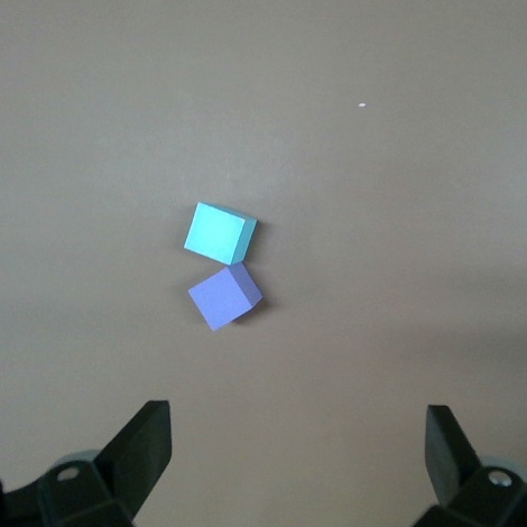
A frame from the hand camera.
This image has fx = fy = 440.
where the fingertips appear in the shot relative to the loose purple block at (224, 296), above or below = below
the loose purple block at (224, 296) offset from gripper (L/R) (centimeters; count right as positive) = -11.4
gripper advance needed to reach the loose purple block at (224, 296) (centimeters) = 36.5
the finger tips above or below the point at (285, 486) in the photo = above
